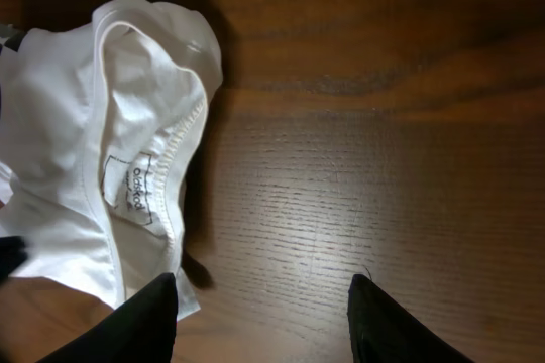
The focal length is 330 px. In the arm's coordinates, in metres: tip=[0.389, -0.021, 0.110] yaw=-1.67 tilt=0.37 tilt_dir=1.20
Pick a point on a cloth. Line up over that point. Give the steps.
Cloth: pixel (97, 91)
Where the gripper would land: (333, 176)
Error right in the image ≈ -0.142 m
Error up in the image ≈ 0.050 m
Image right, in the arm's axes = (cos(yaw), sin(yaw)) = (cos(-1.67), sin(-1.67)) = (-0.099, -0.995)
Image up, in the arm's axes = (-sin(yaw), cos(yaw)) = (0.995, -0.099)
Move = error right · image right + error up · image up = -0.142 · (-0.099, -0.995) + 0.050 · (0.995, -0.099) = (0.064, 0.136) m
Target = tip + move = (0.389, -0.021) + (0.064, 0.136) = (0.453, 0.115) m
Length of the move = √(0.064² + 0.136²) = 0.150 m
Lined up already (within 0.02 m)? 0.150 ≥ 0.02, so no
